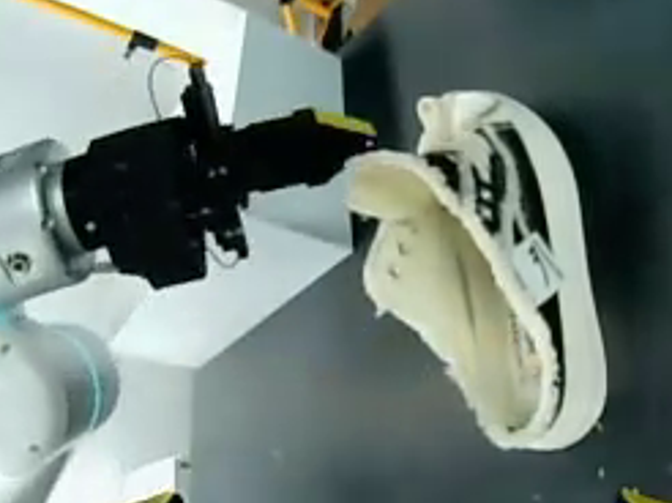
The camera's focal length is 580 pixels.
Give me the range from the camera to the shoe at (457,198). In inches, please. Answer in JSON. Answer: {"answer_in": 12.1}
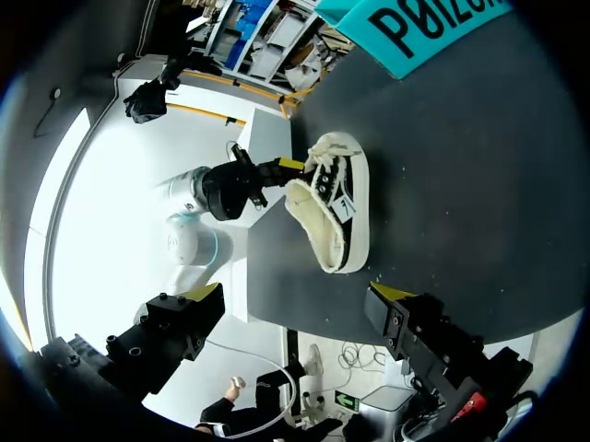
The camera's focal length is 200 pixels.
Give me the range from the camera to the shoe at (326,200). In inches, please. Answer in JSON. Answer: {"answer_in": 10.6}
